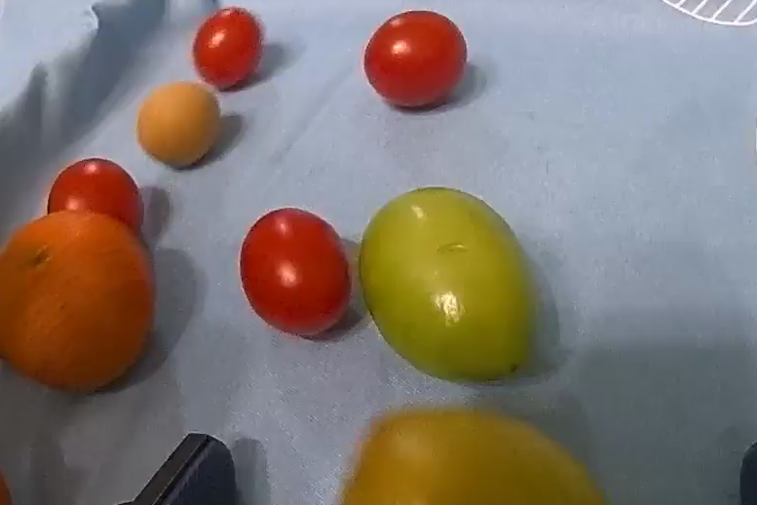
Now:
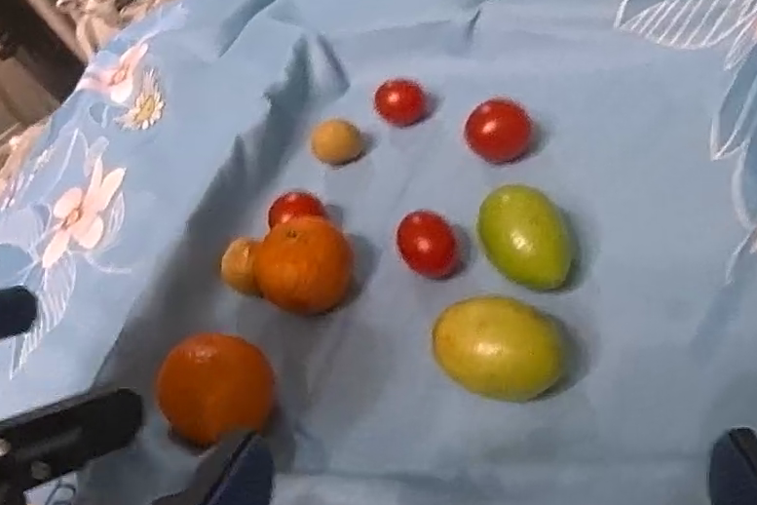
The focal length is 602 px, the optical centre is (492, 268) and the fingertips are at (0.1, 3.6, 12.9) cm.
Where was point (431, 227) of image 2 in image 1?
[304, 243]
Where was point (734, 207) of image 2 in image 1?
out of view
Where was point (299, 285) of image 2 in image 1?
[48, 347]
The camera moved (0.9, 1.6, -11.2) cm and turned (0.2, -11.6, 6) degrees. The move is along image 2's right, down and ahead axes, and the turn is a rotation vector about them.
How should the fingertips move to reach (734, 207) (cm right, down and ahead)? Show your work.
Same point in image 1: out of view, so can't triangulate
Depth by eye ≈ 23.7 cm
Right of the camera ≈ 10.1 cm
Down from the camera ≈ -2.6 cm
From the fingertips = (right, down, depth) − fingertips = (10.1, -2.6, 23.7) − (0.1, 3.6, 12.9) = (10.0, -6.2, 10.8) cm
Would closing now pinch that exact spot? no
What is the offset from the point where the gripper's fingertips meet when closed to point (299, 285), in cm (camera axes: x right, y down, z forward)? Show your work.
Same point in image 1: (48, 347)
Lens distortion: too large to triangulate
Depth by eye ≈ 22.9 cm
Right of the camera ≈ -7.6 cm
Down from the camera ≈ 0.7 cm
From the fingertips = (right, down, depth) − fingertips = (-7.6, 0.7, 22.9) − (0.1, 3.6, 12.9) = (-7.7, -2.9, 10.0) cm
Would closing now pinch that exact spot? no
